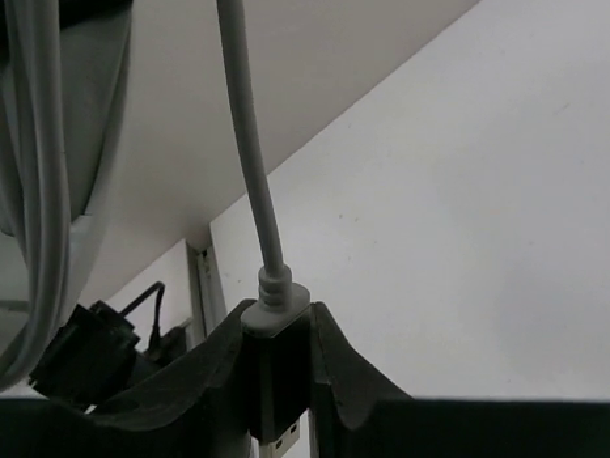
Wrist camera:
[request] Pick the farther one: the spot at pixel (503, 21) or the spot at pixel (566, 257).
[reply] The spot at pixel (503, 21).
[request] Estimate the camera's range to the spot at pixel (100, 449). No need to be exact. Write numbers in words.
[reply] Four centimetres.
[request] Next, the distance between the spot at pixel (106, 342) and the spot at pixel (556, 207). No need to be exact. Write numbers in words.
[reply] Thirty-seven centimetres.
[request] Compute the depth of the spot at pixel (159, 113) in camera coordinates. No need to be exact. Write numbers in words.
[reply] Sixty-six centimetres.
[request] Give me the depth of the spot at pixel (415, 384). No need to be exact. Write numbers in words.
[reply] Thirty-five centimetres.
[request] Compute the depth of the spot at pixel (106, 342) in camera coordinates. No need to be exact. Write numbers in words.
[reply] Forty-three centimetres.
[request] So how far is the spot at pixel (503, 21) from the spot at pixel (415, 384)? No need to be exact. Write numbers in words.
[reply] Forty-eight centimetres.
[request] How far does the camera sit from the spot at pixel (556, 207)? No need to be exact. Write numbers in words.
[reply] Thirty-eight centimetres.
